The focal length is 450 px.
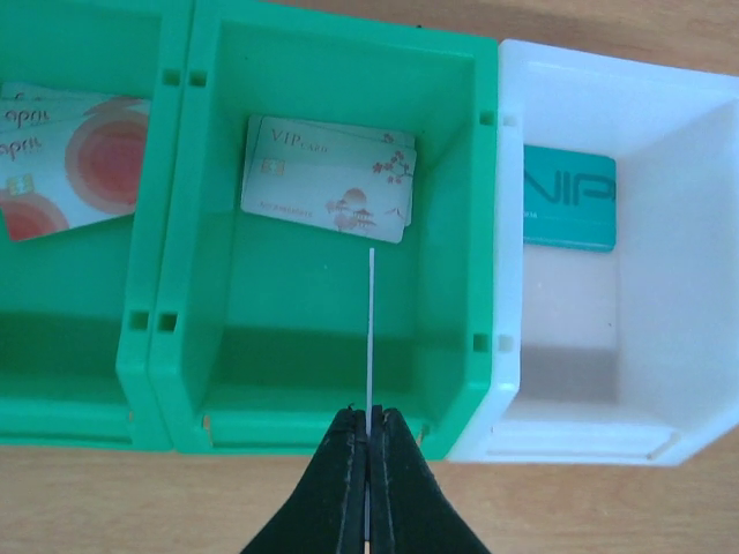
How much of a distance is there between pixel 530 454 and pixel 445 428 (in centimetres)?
5.4

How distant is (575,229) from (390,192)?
0.354ft

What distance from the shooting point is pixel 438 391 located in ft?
0.643

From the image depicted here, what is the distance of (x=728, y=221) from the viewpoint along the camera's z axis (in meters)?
0.197

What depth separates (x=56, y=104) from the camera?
223mm

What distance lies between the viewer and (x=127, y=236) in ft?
0.750

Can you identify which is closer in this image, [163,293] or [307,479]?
[307,479]

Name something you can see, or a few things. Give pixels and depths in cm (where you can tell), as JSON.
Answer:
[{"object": "green bin", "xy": [162, 346], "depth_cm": 15.2}, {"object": "thin card", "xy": [371, 335]}]

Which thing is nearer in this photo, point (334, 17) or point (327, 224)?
point (334, 17)

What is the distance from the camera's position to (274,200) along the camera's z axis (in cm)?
23.7

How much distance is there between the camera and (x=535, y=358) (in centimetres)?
25.1

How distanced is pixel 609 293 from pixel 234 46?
0.234 meters

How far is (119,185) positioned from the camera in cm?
22.2

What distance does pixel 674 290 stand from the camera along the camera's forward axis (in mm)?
222

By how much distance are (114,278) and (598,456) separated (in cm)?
25.4

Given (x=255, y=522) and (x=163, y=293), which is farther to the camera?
(x=255, y=522)

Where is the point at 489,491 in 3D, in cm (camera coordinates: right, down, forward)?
(6.6, 11.7, 24.2)

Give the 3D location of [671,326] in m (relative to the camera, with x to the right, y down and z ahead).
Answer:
(0.152, 0.026, 0.223)
